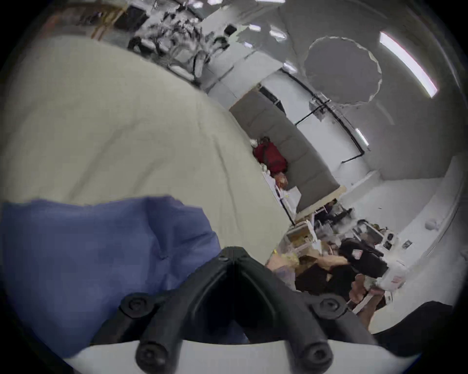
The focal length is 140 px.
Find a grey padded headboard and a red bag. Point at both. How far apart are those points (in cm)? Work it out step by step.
Grey padded headboard: pixel (256, 113), depth ≈ 105.0 cm
Red bag: pixel (267, 154), depth ≈ 85.8 cm
Offset across the image ≈ 40.8 cm
Depth offset = 105.0 - 85.8 = 19.2 cm
Straight-line distance = √(offset across the image² + depth offset²) = √(40.8² + 19.2²) = 45.1 cm
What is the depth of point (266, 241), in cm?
35.0
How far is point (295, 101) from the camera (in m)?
5.61
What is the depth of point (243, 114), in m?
1.11
